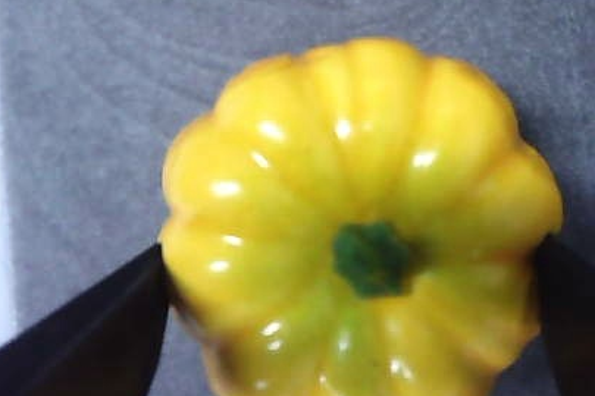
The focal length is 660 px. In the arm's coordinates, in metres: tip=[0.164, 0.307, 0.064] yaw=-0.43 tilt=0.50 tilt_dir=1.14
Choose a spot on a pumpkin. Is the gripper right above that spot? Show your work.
Pumpkin: at (359, 232)
Going straight down, the gripper lands at: (354, 265)
Offset right in the picture ≈ 0.000 m
Offset up in the picture ≈ 0.008 m
Picture right, in the arm's axes = (cos(yaw), sin(yaw)) = (cos(-0.43), sin(-0.43)) = (0.909, -0.417)
Picture up, in the arm's axes = (-sin(yaw), cos(yaw)) = (0.417, 0.909)
Move = offset right * picture right + offset up * picture up = 0.000 * (0.909, -0.417) + 0.008 * (0.417, 0.909) = (0.003, 0.007) m
Target = tip + move = (0.164, 0.307) + (0.003, 0.007) = (0.167, 0.314) m
Distance to move = sqrt(0.003^2 + 0.007^2) = 0.008 m
Lined up (within 0.02 m)? 0.008 < 0.02, so yes
